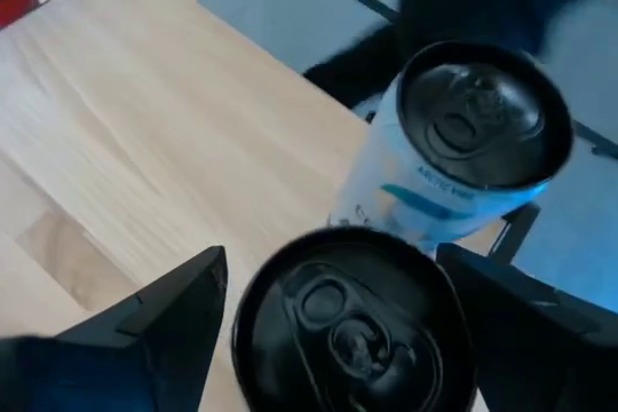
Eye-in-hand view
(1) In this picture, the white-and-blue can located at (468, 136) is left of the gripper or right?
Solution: right
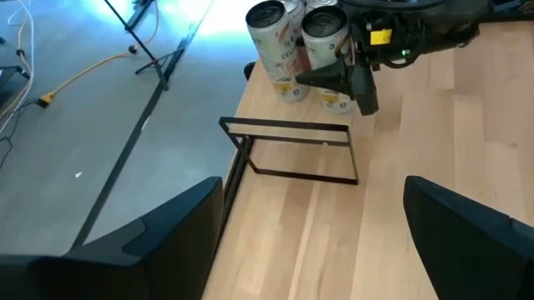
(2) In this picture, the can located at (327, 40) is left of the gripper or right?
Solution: right
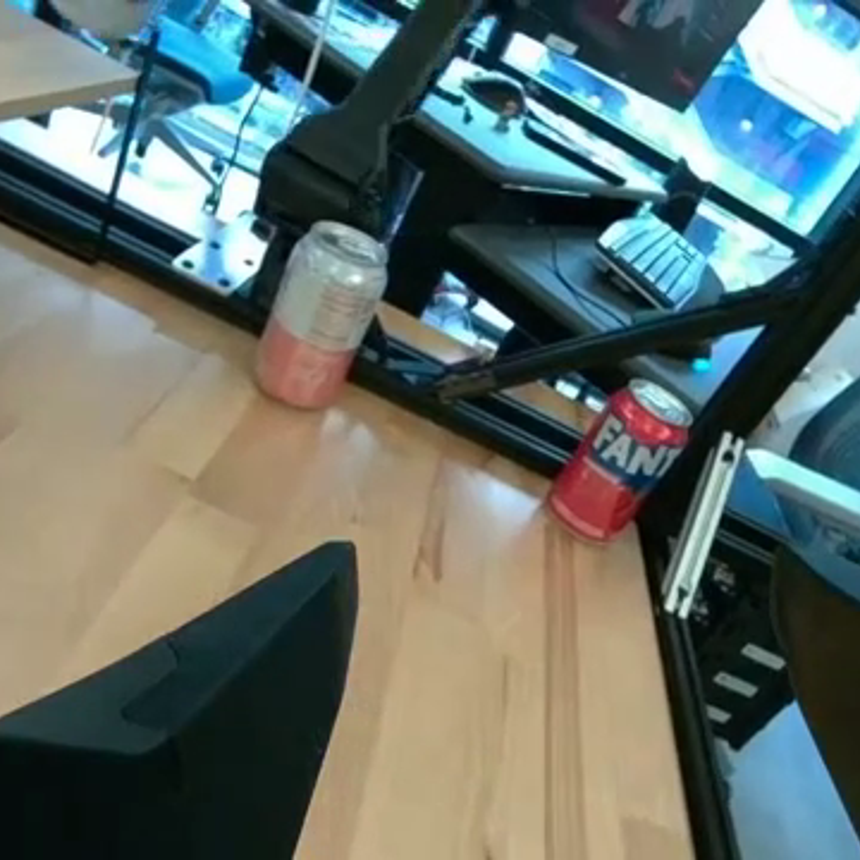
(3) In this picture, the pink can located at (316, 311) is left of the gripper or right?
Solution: left
